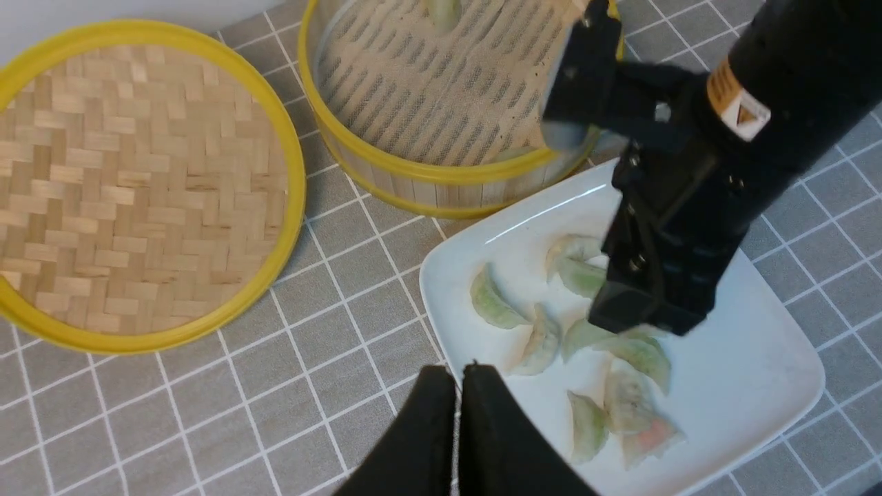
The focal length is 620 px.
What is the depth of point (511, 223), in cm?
49.0
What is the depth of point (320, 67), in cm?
53.6
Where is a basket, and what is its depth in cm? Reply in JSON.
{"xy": [433, 190], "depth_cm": 46.7}
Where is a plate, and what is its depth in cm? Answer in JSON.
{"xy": [748, 369], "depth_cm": 44.9}
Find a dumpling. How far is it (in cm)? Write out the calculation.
Location: (494, 311)
Edge pixels: (475, 278), (510, 328)
Apparent span = sqrt((510 - 475)^2 + (328 - 278)^2) = 61 px
Actual span: about 4.5 cm
Depth = focal length * actual span / apparent span = 620 * 4.5 / 61 = 45.7 cm
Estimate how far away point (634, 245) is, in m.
0.309
